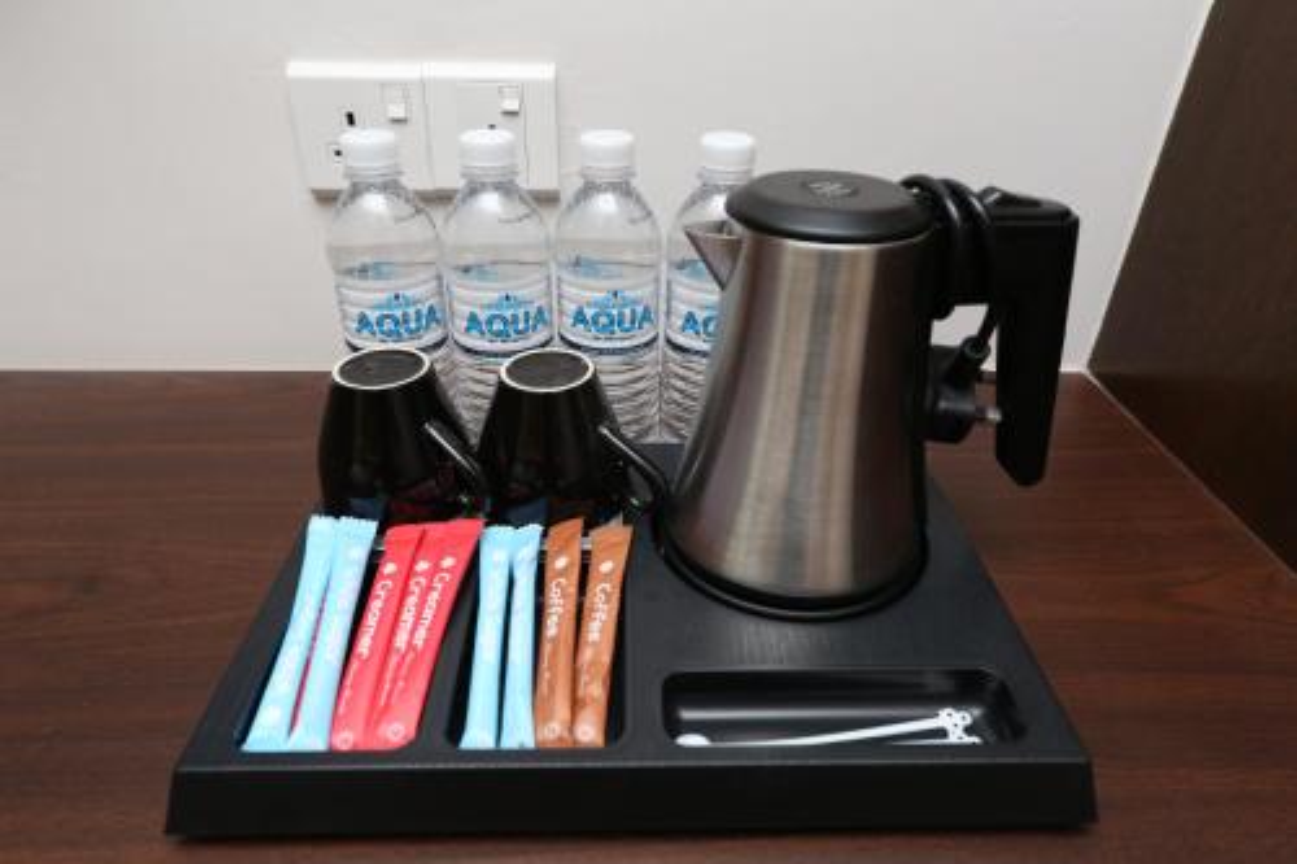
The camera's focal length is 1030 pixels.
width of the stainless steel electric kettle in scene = 20 cm
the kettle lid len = 8 cm
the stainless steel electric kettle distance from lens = 44 cm
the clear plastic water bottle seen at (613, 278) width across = 6 cm
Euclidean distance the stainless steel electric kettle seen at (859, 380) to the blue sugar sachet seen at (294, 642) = 27 cm
